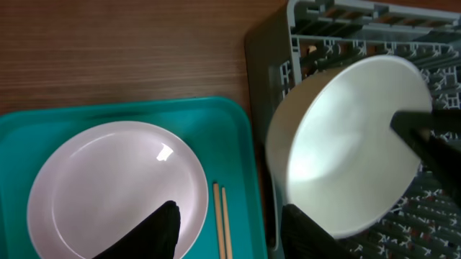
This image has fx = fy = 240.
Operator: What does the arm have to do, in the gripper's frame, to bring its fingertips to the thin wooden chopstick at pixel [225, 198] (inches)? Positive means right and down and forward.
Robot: (-0.3, 6.0, 6.9)
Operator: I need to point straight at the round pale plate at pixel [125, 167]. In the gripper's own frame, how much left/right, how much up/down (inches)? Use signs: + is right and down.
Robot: (-4.9, 3.6)
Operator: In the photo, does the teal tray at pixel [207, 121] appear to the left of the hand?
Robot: yes
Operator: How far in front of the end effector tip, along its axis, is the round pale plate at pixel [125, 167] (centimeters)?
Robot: 15.8
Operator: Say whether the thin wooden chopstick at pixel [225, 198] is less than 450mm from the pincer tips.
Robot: yes
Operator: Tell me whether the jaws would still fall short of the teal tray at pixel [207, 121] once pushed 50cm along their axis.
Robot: no
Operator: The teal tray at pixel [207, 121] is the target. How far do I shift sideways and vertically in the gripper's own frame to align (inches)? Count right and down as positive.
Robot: (-1.3, 2.3)
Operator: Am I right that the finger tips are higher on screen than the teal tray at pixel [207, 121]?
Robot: no
